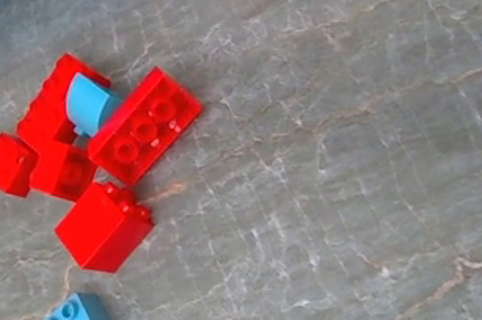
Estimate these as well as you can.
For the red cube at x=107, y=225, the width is 4.3 cm.
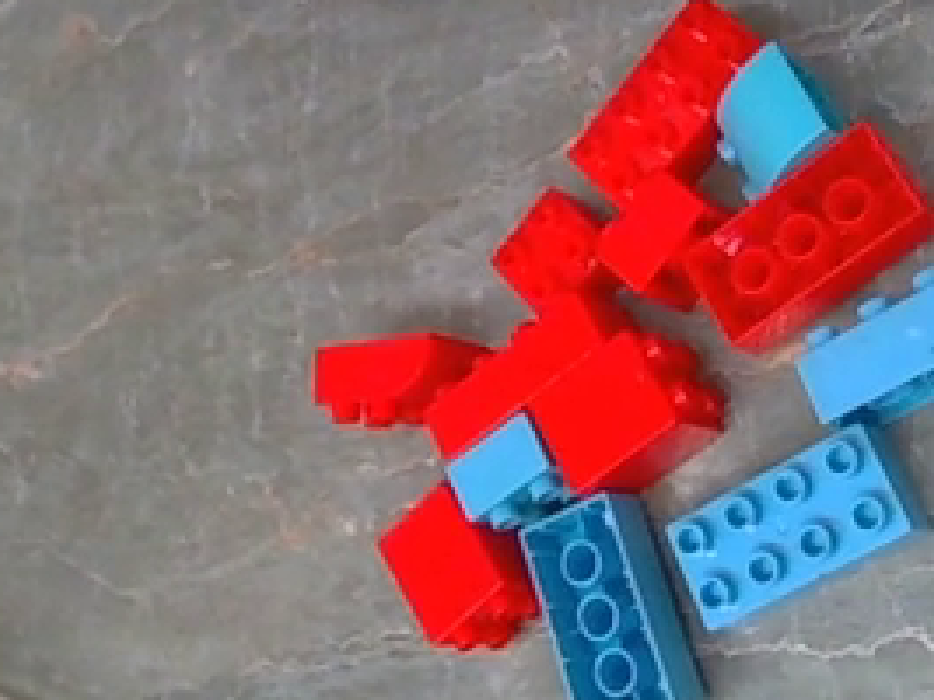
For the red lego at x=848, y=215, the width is 3.5 cm.
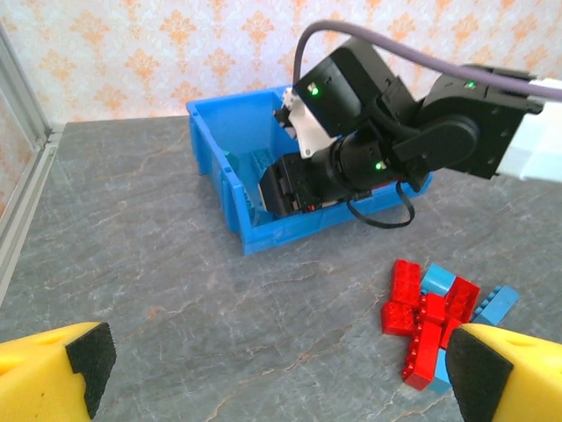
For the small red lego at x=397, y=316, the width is 3.5 cm.
